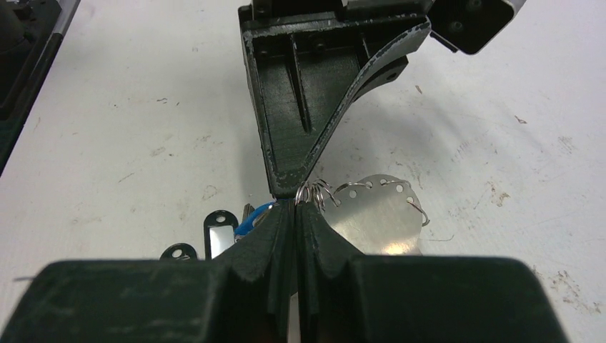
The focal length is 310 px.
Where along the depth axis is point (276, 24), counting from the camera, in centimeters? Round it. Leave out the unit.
15
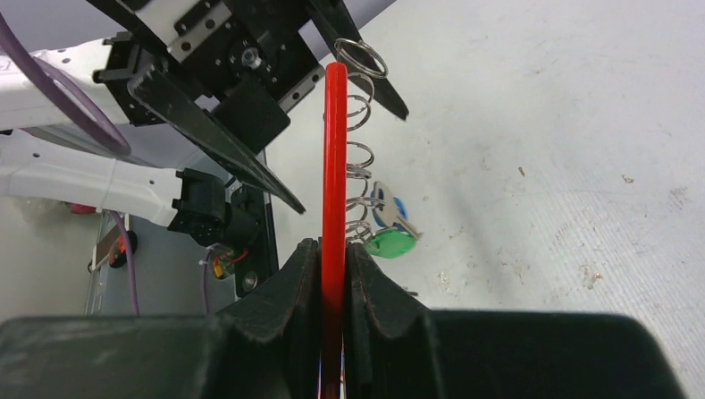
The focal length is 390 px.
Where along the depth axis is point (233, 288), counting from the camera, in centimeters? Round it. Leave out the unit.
60
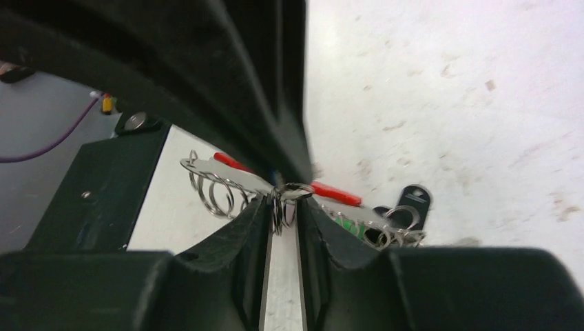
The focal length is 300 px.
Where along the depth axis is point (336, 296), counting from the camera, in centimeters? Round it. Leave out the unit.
6
